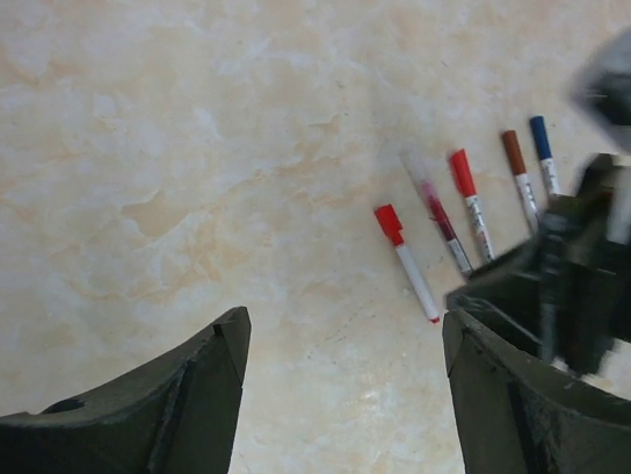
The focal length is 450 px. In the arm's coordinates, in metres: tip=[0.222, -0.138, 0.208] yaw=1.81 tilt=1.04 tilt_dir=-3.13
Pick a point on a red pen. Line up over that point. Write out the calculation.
Red pen: at (459, 163)
Spot straight below the gripper: (255, 320)
Error right in the picture ≈ 0.170 m
Error up in the picture ≈ 0.136 m
Picture right, in the arm's axes = (cos(yaw), sin(yaw)) = (cos(1.81), sin(1.81)) = (-0.237, 0.972)
Picture up, in the arm's axes = (-sin(yaw), cos(yaw)) = (-0.972, -0.237)
Move = error right × picture right + error up × picture up = 0.170 × (-0.237, 0.972) + 0.136 × (-0.972, -0.237) = (-0.172, 0.133) m
New position = tip + move = (0.222, -0.138) + (-0.172, 0.133) = (0.050, -0.005) m
Distance to move = √((-0.172)² + 0.133²) = 0.217 m
Lined up to begin with (within 0.02 m)? 0.217 ≥ 0.02, so no
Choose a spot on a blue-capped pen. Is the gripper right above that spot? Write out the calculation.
Blue-capped pen: at (537, 122)
Spot straight below the gripper: (255, 320)
Error right in the picture ≈ 0.257 m
Error up in the picture ≈ 0.186 m
Picture right, in the arm's axes = (cos(yaw), sin(yaw)) = (cos(1.81), sin(1.81)) = (-0.237, 0.972)
Picture up, in the arm's axes = (-sin(yaw), cos(yaw)) = (-0.972, -0.237)
Move = error right × picture right + error up × picture up = 0.257 × (-0.237, 0.972) + 0.186 × (-0.972, -0.237) = (-0.242, 0.206) m
New position = tip + move = (0.222, -0.138) + (-0.242, 0.206) = (-0.020, 0.068) m
Distance to move = √((-0.242)² + 0.206²) = 0.318 m
Lined up (within 0.02 m)? 0.318 ≥ 0.02, so no
